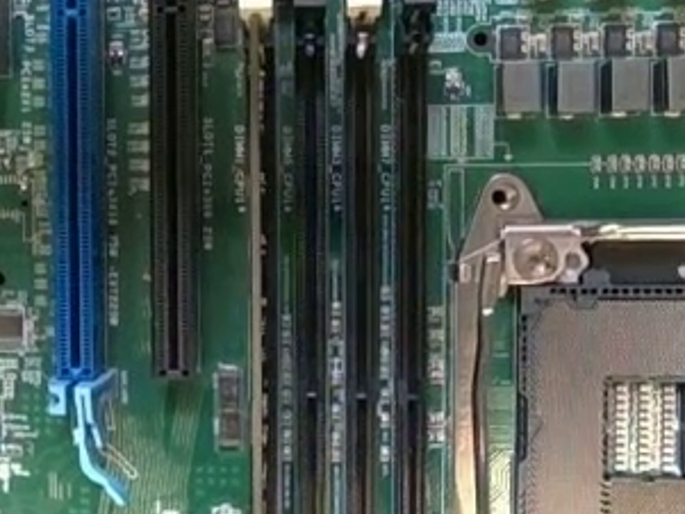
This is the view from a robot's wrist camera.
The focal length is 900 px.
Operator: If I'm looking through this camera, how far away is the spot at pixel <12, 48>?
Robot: 18.5 cm
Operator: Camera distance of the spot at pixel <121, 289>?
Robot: 18.9 cm
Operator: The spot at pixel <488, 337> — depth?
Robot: 19.2 cm
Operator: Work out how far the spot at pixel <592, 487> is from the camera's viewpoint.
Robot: 19.5 cm
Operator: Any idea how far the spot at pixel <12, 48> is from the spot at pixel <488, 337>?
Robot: 11.8 cm
